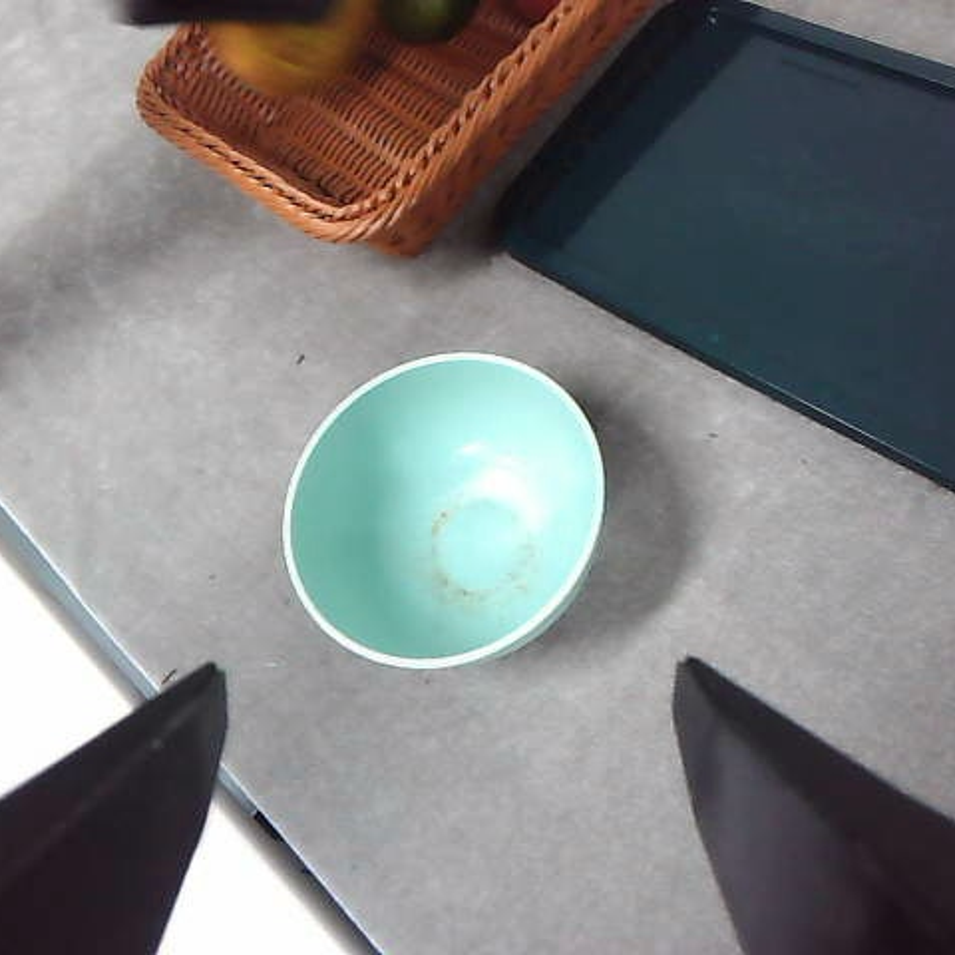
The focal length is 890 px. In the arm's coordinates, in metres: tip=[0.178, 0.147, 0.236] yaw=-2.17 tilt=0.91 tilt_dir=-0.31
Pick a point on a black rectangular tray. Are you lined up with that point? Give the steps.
Black rectangular tray: pixel (830, 261)
Going straight down, the gripper lands at: (665, 846)
Offset right in the image ≈ 0.090 m
Offset up in the image ≈ 0.215 m
Image right, in the arm's axes = (cos(yaw), sin(yaw)) = (cos(-2.17), sin(-2.17)) = (-0.564, -0.826)
Image up, in the arm's axes = (-sin(yaw), cos(yaw)) = (0.826, -0.564)
Move = offset right × image right + offset up × image up = 0.090 × (-0.564, -0.826) + 0.215 × (0.826, -0.564) = (0.127, -0.196) m
New position = tip + move = (0.178, 0.147) + (0.127, -0.196) = (0.305, -0.049) m
Length of the move = √(0.127² + (-0.196)²) = 0.234 m
Lined up (within 0.02 m)? 0.234 ≥ 0.02, so no
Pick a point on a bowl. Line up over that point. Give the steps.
Bowl: pixel (442, 508)
Going straight down, the gripper lands at: (665, 846)
Offset right in the image ≈ -0.076 m
Offset up in the image ≈ 0.132 m
Image right, in the arm's axes = (cos(yaw), sin(yaw)) = (cos(-2.17), sin(-2.17)) = (-0.564, -0.826)
Image up, in the arm's axes = (-sin(yaw), cos(yaw)) = (0.826, -0.564)
Move = offset right × image right + offset up × image up = -0.076 × (-0.564, -0.826) + 0.132 × (0.826, -0.564) = (0.152, -0.012) m
New position = tip + move = (0.178, 0.147) + (0.152, -0.012) = (0.330, 0.135) m
Length of the move = √(0.152² + (-0.012)²) = 0.152 m
Lined up before the move (within 0.02 m)? 0.152 ≥ 0.02, so no
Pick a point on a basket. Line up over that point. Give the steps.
Basket: pixel (375, 140)
Going straight down, the gripper lands at: (665, 846)
Offset right in the image ≈ -0.105 m
Offset up in the image ≈ 0.333 m
Image right, in the arm's axes = (cos(yaw), sin(yaw)) = (cos(-2.17), sin(-2.17)) = (-0.564, -0.826)
Image up, in the arm's axes = (-sin(yaw), cos(yaw)) = (0.826, -0.564)
Move = offset right × image right + offset up × image up = -0.105 × (-0.564, -0.826) + 0.333 × (0.826, -0.564) = (0.334, -0.101) m
New position = tip + move = (0.178, 0.147) + (0.334, -0.101) = (0.512, 0.046) m
Length of the move = √(0.334² + (-0.101)²) = 0.349 m
Lined up before the move (within 0.02 m)? 0.349 ≥ 0.02, so no
